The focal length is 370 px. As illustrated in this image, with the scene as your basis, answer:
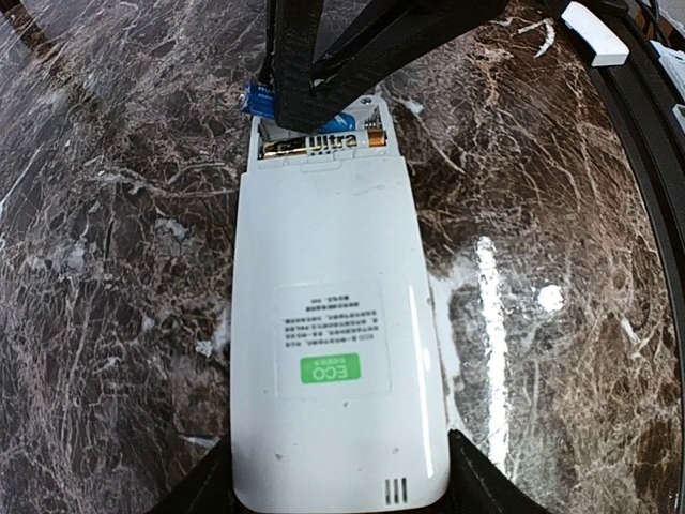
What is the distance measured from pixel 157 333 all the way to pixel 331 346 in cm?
6.6

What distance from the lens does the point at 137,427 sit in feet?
0.342

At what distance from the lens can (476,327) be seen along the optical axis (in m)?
0.108

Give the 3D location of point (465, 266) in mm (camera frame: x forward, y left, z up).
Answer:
(116, -43, -3)

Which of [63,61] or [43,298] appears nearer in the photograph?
[43,298]

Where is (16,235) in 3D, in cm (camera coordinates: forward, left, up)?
(14.1, 16.5, 1.2)

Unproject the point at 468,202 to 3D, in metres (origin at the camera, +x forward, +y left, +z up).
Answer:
(0.124, -0.048, 0.020)

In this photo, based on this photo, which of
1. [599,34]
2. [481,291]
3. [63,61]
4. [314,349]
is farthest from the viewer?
[63,61]

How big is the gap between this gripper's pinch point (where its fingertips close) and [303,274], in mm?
51

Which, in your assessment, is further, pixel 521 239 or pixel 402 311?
pixel 521 239

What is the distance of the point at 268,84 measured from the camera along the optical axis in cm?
11.6

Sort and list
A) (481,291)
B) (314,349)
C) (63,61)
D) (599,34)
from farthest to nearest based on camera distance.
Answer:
(63,61) → (599,34) → (481,291) → (314,349)

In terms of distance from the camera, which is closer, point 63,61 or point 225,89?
point 225,89

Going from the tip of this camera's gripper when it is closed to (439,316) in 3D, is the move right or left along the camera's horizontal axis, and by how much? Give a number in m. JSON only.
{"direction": "right", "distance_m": 0.031}

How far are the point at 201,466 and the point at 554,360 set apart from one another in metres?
0.108

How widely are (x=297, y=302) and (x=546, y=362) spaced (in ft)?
0.267

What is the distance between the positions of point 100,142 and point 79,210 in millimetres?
40

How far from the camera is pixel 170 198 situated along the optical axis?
137 mm

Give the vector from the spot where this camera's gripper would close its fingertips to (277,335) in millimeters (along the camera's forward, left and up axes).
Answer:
(2, 17, 34)

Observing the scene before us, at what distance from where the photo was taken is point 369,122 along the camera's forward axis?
0.125m

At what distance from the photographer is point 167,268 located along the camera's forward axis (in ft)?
0.411

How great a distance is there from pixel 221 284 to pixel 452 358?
79 millimetres

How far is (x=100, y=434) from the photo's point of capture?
0.104 m

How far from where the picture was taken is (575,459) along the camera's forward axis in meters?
0.088

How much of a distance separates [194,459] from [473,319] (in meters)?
0.100

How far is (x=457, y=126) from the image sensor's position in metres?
0.137

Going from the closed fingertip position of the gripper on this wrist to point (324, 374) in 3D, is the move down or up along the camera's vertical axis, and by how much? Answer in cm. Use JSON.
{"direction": "up", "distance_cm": 2.5}
